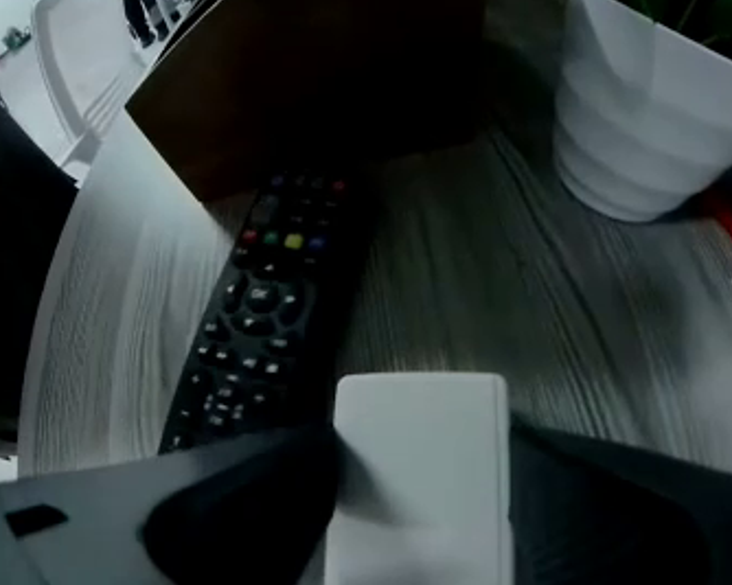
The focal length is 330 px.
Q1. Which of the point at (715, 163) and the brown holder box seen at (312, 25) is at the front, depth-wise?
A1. the point at (715, 163)

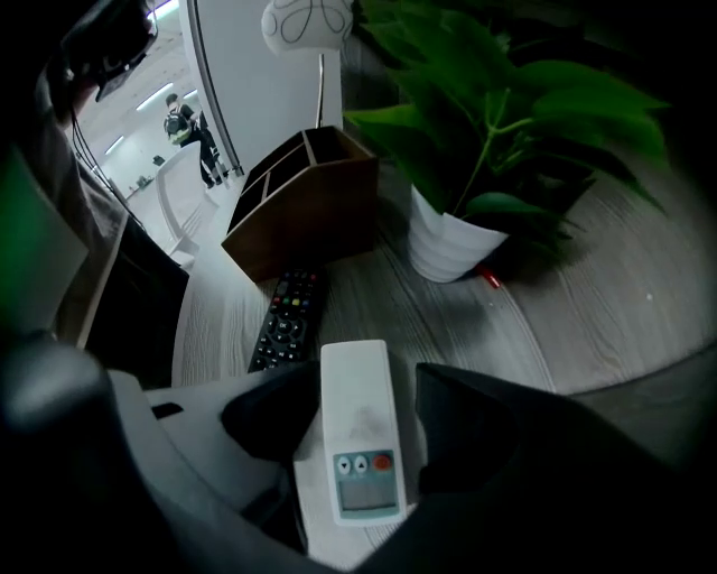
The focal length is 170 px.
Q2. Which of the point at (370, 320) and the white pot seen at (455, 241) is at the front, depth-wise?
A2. the white pot seen at (455, 241)

